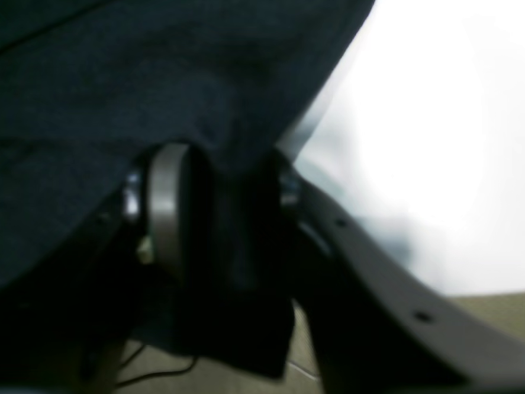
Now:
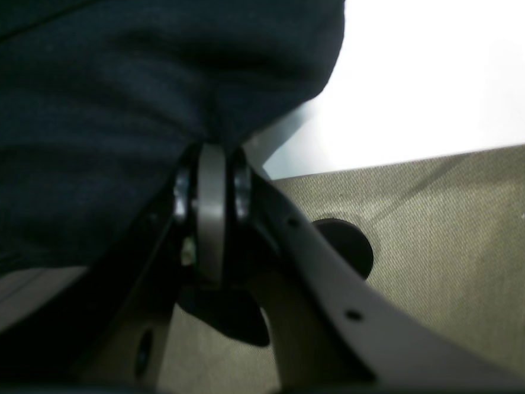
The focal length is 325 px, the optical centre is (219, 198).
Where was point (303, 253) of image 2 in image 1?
on the gripper
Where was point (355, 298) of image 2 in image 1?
on the gripper
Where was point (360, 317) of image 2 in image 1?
on the gripper
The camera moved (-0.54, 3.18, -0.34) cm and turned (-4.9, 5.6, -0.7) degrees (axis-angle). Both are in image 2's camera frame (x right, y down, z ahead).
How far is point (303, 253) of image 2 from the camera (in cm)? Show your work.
In image 1: it moves with the camera, so can't triangulate
Depth by eye ≈ 7.2 cm
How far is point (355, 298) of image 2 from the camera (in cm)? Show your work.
In image 1: it moves with the camera, so can't triangulate
Depth by eye ≈ 6.0 cm
